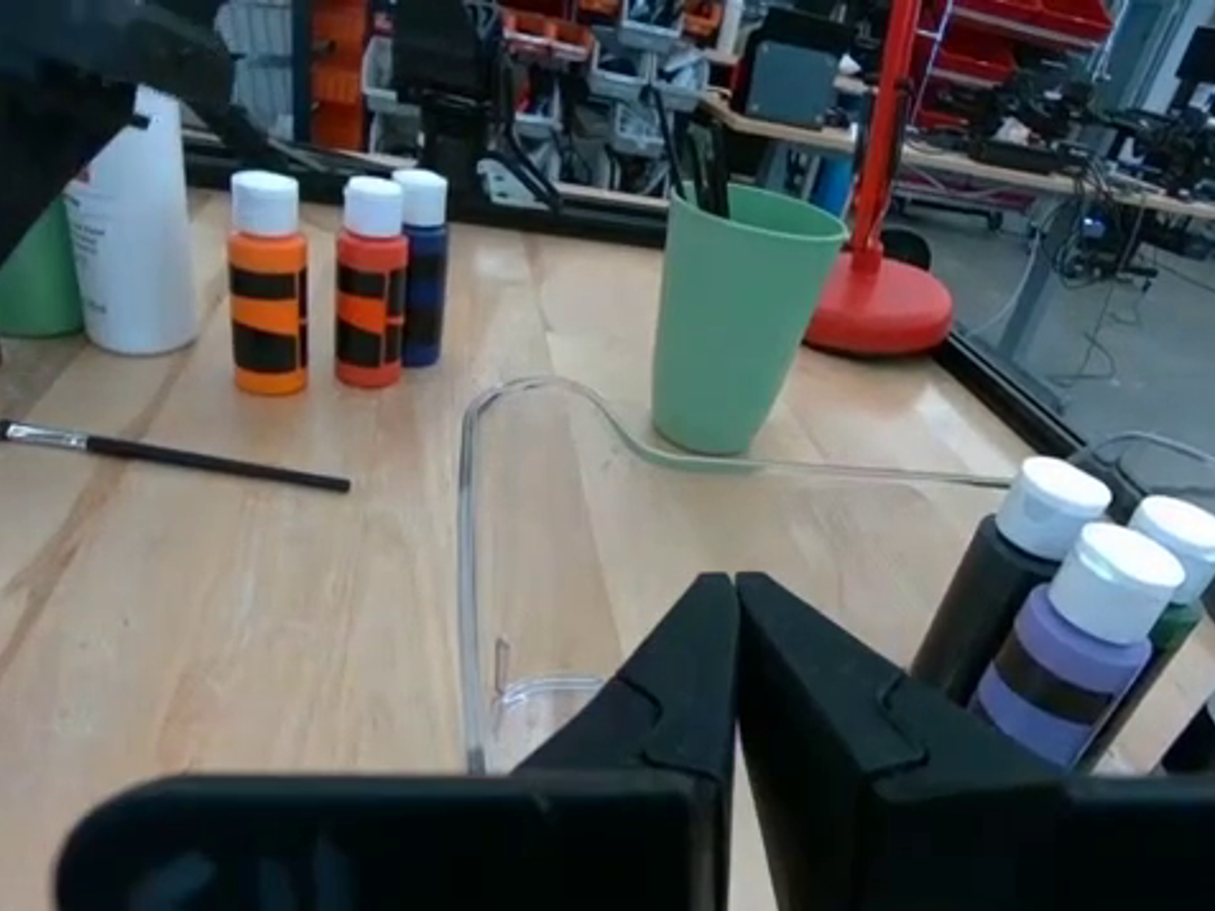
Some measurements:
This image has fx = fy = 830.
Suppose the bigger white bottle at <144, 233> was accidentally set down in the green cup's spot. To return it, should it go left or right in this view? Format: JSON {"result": "left"}
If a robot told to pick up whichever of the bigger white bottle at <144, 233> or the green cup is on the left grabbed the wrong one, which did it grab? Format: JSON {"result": "the green cup"}
